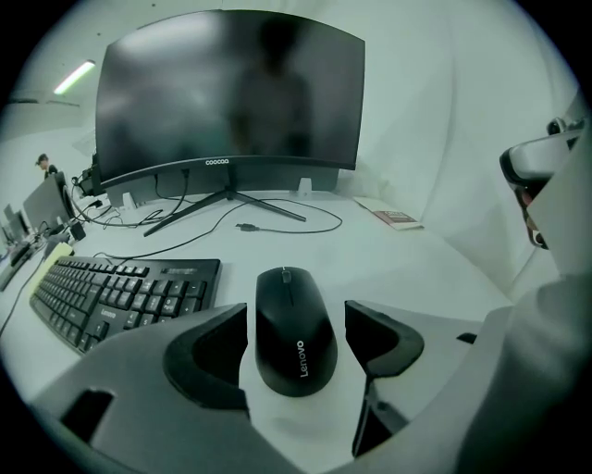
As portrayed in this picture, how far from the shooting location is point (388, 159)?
0.45 metres

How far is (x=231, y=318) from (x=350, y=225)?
0.900ft

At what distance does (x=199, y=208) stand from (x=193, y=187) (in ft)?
0.39

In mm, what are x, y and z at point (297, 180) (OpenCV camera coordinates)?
(-4, -168, 398)

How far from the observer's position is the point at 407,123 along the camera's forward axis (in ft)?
1.09

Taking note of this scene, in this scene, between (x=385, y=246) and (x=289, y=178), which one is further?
(x=289, y=178)

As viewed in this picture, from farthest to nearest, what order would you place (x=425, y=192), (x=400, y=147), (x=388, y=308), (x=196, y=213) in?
(x=400, y=147) → (x=425, y=192) → (x=196, y=213) → (x=388, y=308)

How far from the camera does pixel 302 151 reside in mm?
258

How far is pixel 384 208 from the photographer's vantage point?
389mm

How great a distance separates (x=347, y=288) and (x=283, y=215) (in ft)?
0.65

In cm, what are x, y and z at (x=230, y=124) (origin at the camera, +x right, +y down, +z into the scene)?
(-12.1, -19.9, 19.5)

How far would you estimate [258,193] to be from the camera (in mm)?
385

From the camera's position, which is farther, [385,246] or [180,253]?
[385,246]

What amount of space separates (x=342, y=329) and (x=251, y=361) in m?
0.09

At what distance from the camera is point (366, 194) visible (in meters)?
0.46

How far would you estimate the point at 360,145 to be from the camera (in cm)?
58.1

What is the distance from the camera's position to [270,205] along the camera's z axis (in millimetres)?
300

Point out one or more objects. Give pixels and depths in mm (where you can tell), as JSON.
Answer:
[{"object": "curved monitor", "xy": [230, 93]}, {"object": "black keyboard", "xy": [120, 292]}, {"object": "black Lenovo mouse", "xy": [293, 330], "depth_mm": 80}]
